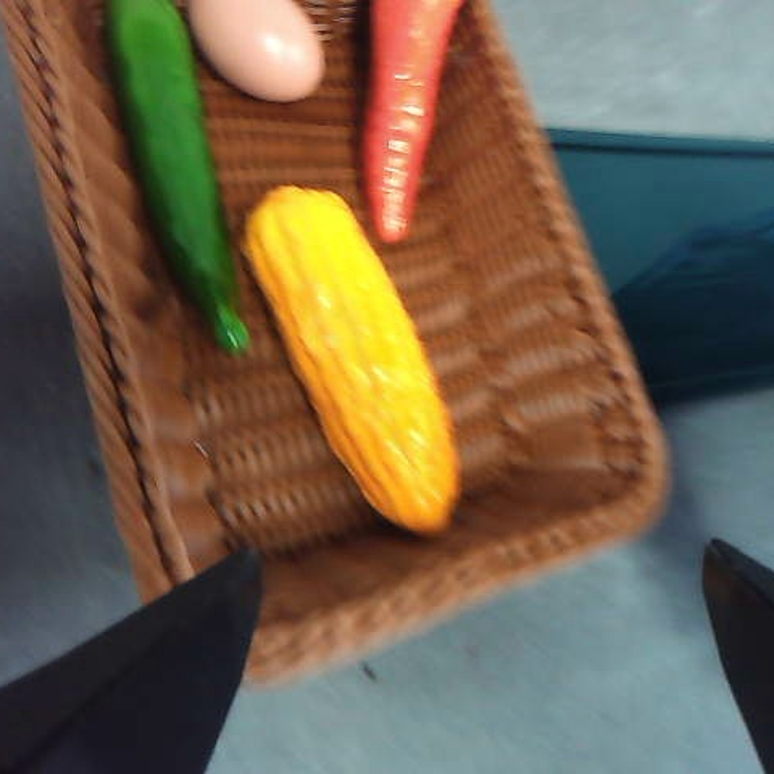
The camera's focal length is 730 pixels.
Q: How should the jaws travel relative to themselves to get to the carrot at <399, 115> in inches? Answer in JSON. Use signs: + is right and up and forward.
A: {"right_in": -1.5, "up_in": 2.8, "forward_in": 9.4}
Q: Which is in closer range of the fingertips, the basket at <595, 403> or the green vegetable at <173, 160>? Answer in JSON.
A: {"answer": "basket"}
